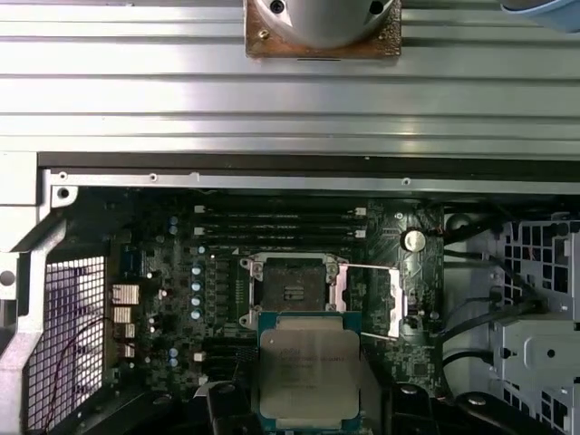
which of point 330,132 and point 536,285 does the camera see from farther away point 330,132
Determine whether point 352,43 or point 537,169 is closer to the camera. point 537,169
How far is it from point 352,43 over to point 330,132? 90 mm
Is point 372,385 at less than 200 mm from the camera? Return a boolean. true
